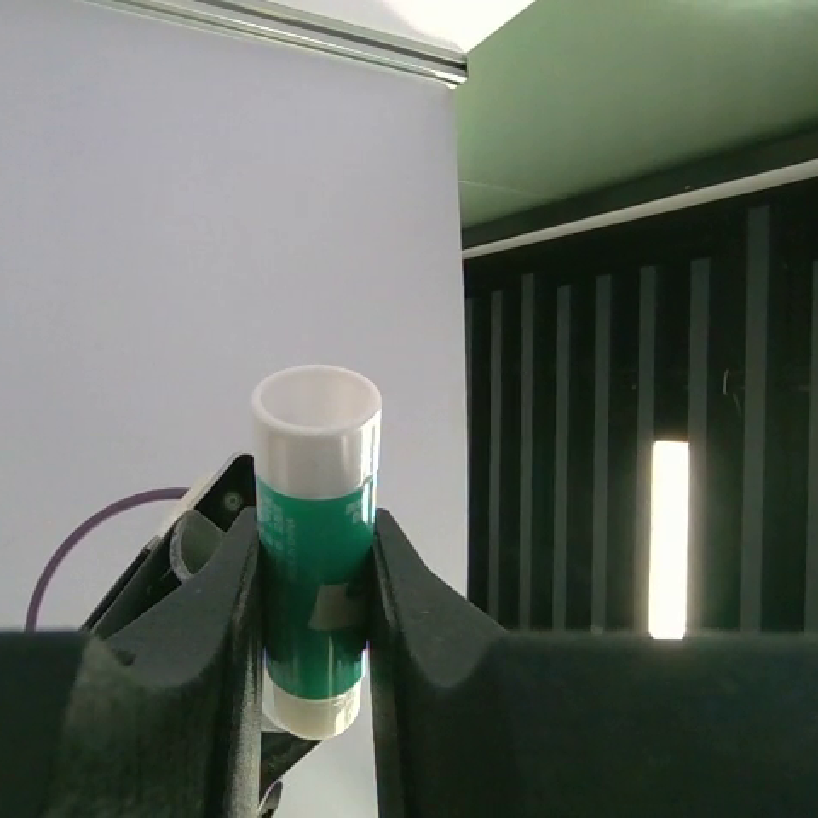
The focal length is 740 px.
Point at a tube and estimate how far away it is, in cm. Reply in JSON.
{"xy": [316, 401], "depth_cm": 10.9}
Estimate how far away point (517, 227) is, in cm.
224.4
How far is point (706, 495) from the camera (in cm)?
238.2
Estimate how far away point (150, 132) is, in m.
0.738
